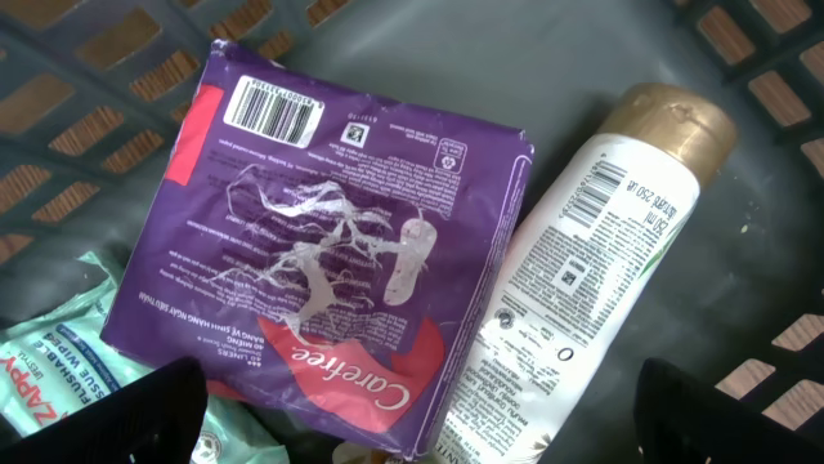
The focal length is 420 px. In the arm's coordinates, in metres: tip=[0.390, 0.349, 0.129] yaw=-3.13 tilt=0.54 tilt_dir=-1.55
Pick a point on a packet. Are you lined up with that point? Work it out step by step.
Packet: pixel (316, 263)
Going straight down, the gripper lands at: (411, 348)
Error right in the picture ≈ -0.031 m
Error up in the picture ≈ 0.027 m
Picture right, in the arm's axes = (cos(yaw), sin(yaw)) = (cos(-3.13), sin(-3.13)) = (-1.000, -0.012)
Picture up, in the arm's axes = (-sin(yaw), cos(yaw)) = (0.012, -1.000)
Move = error right × picture right + error up × picture up = -0.031 × (-1.000, -0.012) + 0.027 × (0.012, -1.000) = (0.031, -0.027) m
Goal = tip + move = (0.390, 0.349) + (0.031, -0.027) = (0.421, 0.322) m
Distance to move = √(0.031² + (-0.027)²) = 0.041 m
Lined up (within 0.02 m)? 0.041 ≥ 0.02, so no
